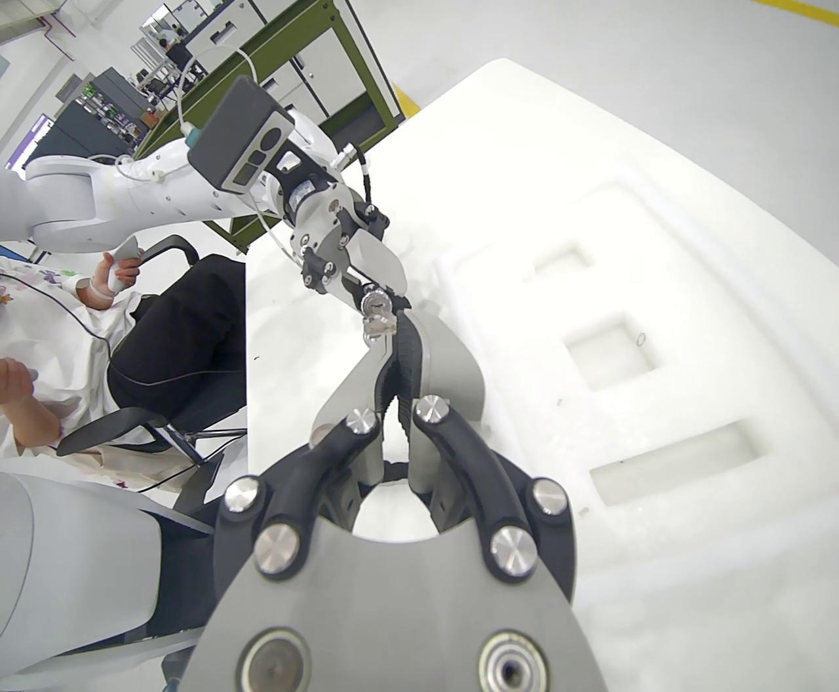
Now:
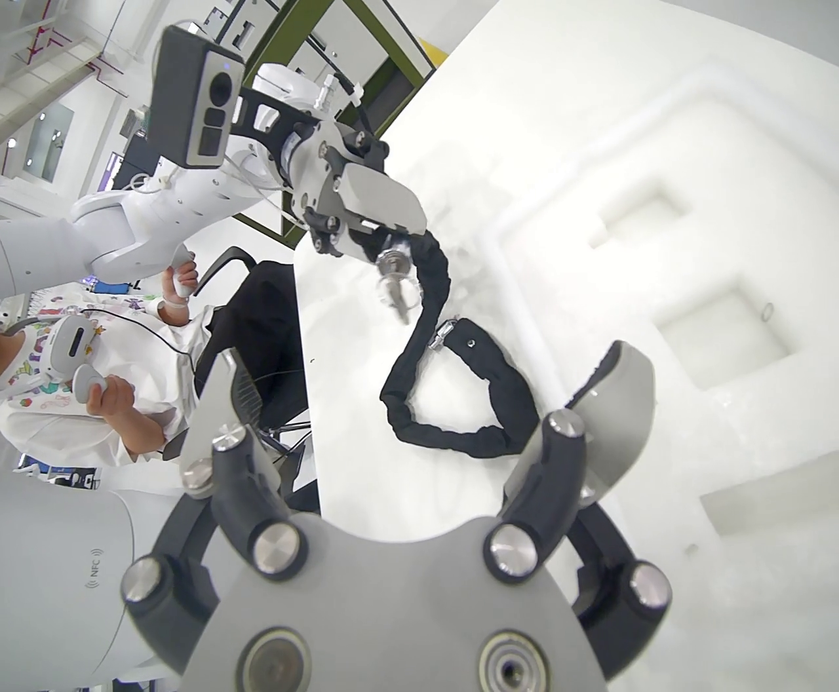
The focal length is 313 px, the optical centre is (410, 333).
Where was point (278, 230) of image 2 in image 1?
[227, 228]
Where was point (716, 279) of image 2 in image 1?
[607, 315]
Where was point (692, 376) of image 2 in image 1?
[587, 383]
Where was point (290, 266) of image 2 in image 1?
[241, 264]
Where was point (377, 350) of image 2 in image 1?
[329, 353]
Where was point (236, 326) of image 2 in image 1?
[172, 316]
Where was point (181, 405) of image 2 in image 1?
[87, 395]
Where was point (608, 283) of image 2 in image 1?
[534, 310]
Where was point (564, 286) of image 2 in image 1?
[501, 309]
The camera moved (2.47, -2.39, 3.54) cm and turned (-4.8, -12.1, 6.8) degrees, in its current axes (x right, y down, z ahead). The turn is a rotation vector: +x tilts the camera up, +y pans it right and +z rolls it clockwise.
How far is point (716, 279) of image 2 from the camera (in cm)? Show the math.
In image 1: (607, 315)
Lens distortion: too large to triangulate
Estimated depth ≈ 16.5 cm
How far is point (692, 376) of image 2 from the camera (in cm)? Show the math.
In image 1: (587, 383)
Lens distortion: too large to triangulate
Estimated depth ≈ 16.7 cm
